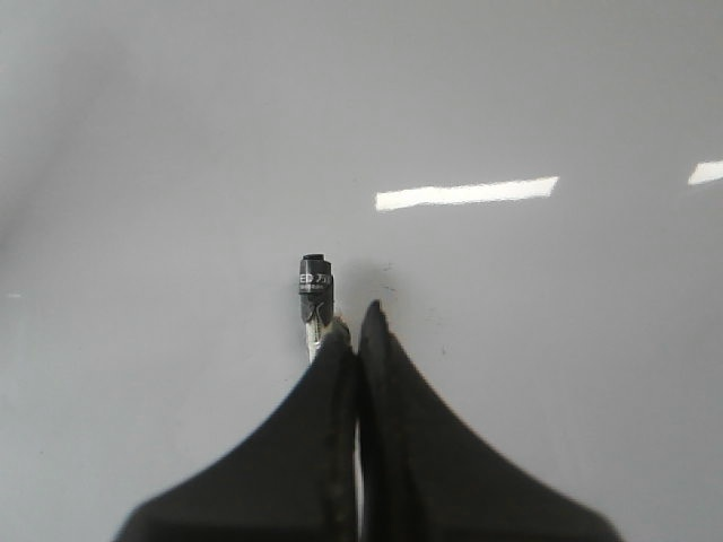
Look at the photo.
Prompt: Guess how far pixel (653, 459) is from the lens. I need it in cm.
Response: Estimated at 36.8 cm.

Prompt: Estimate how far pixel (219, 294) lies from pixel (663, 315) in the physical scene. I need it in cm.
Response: Just about 29.1 cm.

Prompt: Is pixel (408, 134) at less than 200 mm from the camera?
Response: Nope

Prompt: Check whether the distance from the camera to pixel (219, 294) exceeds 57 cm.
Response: Nope

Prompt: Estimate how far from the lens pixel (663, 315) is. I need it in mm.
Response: About 366 mm.

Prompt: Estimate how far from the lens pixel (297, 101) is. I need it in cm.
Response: Roughly 35.9 cm.

